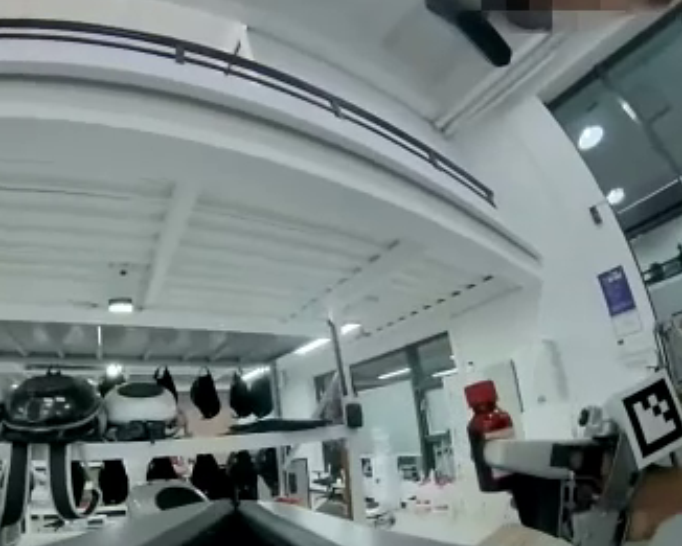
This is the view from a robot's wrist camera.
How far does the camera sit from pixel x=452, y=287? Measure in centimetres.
From where the picture was taken, pixel x=452, y=287 is about 411.4 cm away.
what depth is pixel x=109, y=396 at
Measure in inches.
The depth of pixel x=109, y=396 is 32.1 in.
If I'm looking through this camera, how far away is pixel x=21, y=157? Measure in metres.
Seen from the camera, pixel x=21, y=157 lies at a depth of 0.919 m.
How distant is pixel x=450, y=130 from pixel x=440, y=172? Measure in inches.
Straight-line distance, pixel x=440, y=172 to pixel x=450, y=130: 106.8 in.
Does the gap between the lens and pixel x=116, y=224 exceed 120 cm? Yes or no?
Yes
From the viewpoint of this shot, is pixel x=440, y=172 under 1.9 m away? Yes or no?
No
